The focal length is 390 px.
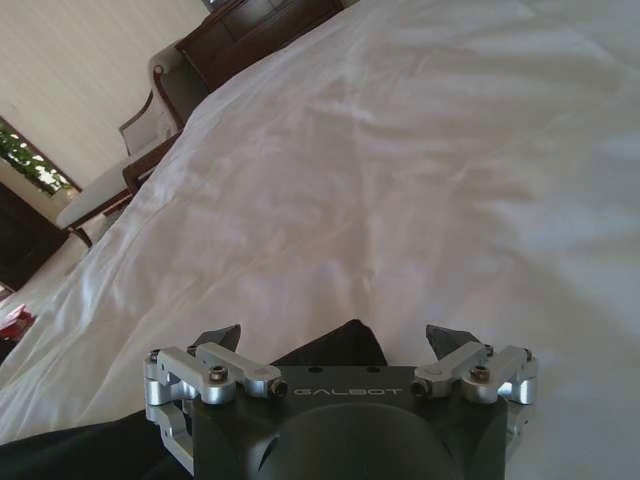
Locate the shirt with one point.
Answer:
(340, 348)

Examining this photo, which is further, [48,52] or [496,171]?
[48,52]

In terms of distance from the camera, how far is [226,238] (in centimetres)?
49.4

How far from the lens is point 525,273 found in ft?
0.740

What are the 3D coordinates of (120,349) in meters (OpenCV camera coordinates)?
(-0.213, 0.116, 0.427)

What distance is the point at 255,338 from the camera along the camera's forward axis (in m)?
0.323

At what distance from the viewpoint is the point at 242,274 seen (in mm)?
405

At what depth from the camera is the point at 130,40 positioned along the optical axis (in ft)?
10.709

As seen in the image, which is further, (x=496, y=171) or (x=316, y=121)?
(x=316, y=121)

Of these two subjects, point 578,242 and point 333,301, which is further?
point 333,301

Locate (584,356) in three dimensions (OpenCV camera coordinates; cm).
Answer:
(12.5, 5.3, 18.1)

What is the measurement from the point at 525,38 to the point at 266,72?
2.769ft

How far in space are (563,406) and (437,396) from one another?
0.092 meters

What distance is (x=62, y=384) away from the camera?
0.414m

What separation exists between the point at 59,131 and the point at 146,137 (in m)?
0.956

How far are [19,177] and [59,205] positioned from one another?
0.528 m

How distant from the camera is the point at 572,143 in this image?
0.866 feet

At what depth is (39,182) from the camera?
5.035 m
